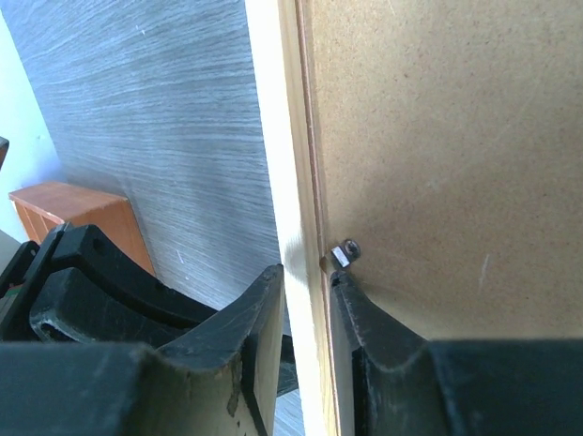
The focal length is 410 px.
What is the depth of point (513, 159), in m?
0.092
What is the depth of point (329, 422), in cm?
19.0
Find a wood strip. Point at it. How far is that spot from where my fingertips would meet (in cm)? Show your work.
Where the fingertips would meet: pixel (306, 279), depth ≈ 14.9 cm
Wood strip: pixel (290, 128), depth ≈ 13.4 cm
Ahead = object depth − fingertip depth = 13.4 − 14.9 = -1.5 cm
Right of the fingertips ≈ -0.5 cm
Down from the fingertips ≈ -5.1 cm
Total distance = √(ahead² + right² + down²) = √((-1.5)² + (-0.5)² + (-5.1)²) = 5.3 cm
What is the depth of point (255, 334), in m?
0.088
